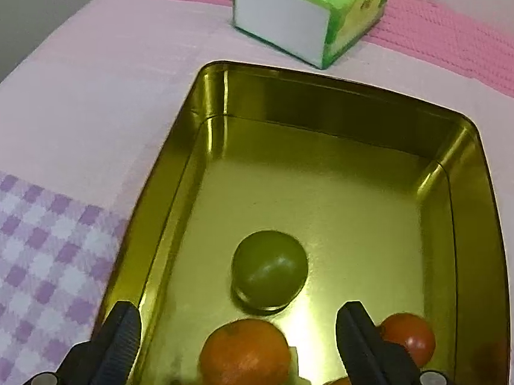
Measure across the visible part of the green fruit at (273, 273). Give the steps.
Physical size ≈ 3.6 cm
Edge pixels: (231, 273), (308, 273)
Size in the image = 308 − 231 = 77 px
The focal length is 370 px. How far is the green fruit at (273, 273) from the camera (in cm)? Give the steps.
Depth = focal length × physical size ÷ size in the image = 370 × 3.6 ÷ 77 = 17.3 cm
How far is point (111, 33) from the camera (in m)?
0.312
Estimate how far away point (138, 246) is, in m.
0.167
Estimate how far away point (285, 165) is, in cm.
23.0
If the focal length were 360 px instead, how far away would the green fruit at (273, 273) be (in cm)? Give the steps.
Depth = focal length × physical size ÷ size in the image = 360 × 3.6 ÷ 77 = 16.8 cm
